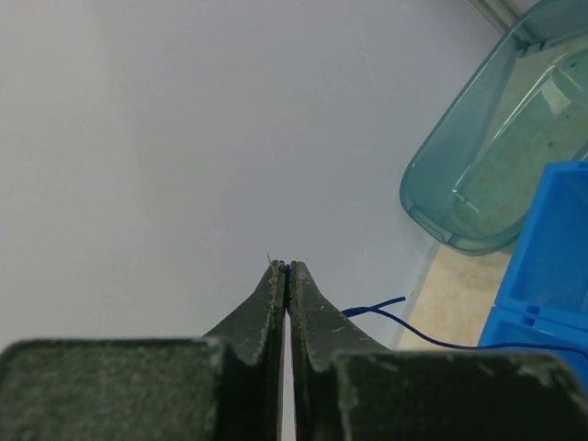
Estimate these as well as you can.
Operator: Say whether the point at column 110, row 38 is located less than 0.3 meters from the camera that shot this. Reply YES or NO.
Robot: NO
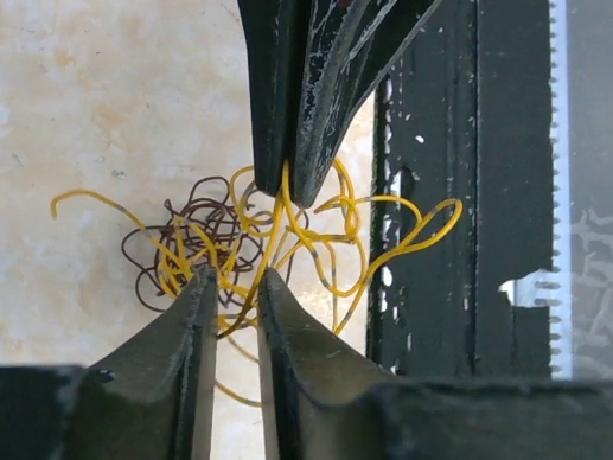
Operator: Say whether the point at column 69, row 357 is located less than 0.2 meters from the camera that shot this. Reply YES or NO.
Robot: NO
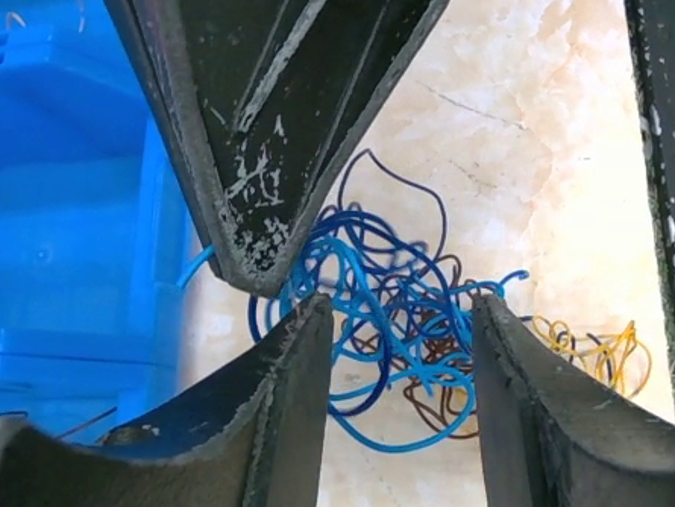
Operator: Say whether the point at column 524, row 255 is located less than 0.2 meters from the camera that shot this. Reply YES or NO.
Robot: NO
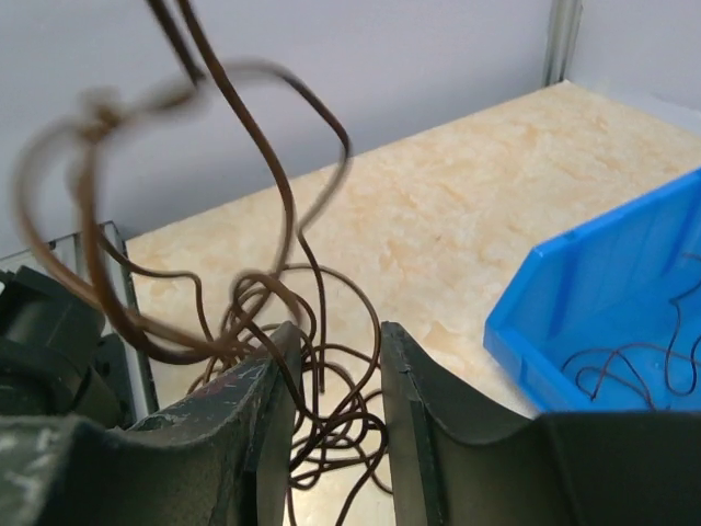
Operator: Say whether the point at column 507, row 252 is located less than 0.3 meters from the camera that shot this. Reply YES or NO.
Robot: NO
